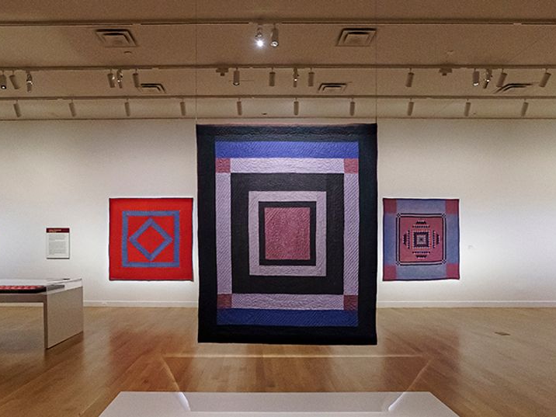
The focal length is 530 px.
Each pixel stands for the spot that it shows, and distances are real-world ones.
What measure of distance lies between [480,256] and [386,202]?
5.85 feet

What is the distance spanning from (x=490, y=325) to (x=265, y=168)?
16.4ft

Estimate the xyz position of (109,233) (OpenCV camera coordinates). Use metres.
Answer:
(-2.77, 0.41, 8.85)

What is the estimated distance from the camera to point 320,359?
16.6ft

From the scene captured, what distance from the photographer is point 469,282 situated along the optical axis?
864 centimetres

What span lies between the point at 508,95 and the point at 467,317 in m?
3.23

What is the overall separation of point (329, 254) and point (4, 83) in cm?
492

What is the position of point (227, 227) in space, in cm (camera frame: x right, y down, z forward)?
(-31, 12, 332)

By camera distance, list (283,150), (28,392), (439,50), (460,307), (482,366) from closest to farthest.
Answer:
(283,150) → (28,392) → (482,366) → (439,50) → (460,307)

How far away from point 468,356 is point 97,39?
484 centimetres

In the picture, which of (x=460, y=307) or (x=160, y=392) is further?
(x=460, y=307)

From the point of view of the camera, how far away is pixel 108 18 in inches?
192

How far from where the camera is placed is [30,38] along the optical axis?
536cm

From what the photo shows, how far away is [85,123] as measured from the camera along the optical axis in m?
8.95

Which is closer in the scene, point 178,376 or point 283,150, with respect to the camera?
point 283,150

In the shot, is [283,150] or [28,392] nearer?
[283,150]

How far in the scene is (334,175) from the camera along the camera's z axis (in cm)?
327

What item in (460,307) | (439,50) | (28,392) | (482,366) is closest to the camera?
(28,392)

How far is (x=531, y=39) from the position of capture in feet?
17.4

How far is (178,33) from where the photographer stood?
519 cm

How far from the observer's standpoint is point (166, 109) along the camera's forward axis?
8.41 m

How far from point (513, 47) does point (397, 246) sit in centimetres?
384

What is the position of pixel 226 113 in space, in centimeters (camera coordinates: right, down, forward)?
(-82, -151, 855)
